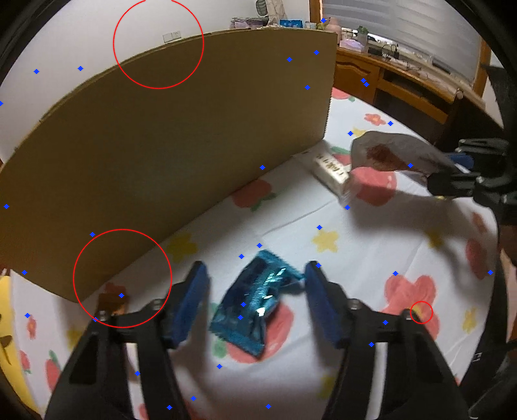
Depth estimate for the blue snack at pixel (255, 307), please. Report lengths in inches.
3.9 in.
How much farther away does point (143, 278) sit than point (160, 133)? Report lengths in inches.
1.6 in.
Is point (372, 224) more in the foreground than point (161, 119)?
No.
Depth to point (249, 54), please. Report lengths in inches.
3.3 in.
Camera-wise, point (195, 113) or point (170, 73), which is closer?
Point (170, 73).
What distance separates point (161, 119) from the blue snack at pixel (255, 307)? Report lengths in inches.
4.3 in.
